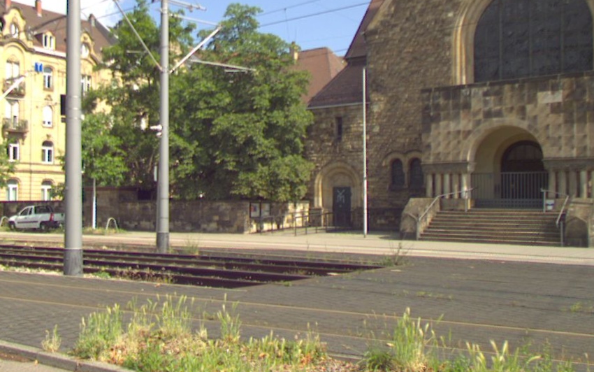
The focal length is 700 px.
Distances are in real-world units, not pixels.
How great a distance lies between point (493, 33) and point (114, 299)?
31783 mm

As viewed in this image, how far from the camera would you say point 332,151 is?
40811 mm

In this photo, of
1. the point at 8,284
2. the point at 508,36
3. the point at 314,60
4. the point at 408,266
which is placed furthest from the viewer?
the point at 314,60

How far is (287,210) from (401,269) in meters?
24.7

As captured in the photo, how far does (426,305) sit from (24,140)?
197 feet

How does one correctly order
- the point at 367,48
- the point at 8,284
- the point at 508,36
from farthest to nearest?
the point at 367,48
the point at 508,36
the point at 8,284

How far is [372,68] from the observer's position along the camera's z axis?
3965 cm

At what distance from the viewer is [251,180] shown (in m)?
35.4

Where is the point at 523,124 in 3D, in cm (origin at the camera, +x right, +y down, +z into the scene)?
(944, -257, 3209)

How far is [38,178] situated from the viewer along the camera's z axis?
6408 centimetres

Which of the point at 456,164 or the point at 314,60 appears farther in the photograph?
the point at 314,60

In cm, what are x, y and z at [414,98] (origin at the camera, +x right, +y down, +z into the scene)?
(595, -445, 3837)

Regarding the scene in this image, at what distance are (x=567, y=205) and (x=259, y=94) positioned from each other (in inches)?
590

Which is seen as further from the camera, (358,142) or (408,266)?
(358,142)

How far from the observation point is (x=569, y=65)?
35.4 m

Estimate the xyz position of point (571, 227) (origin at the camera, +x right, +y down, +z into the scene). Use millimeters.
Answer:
(10115, 1526, 28546)

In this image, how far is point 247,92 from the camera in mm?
36848

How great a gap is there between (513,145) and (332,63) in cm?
3419

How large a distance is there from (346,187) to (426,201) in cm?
886

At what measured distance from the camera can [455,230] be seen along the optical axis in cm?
3171

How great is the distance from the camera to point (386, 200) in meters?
39.0

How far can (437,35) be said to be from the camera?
124ft

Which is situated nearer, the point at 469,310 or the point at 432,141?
the point at 469,310
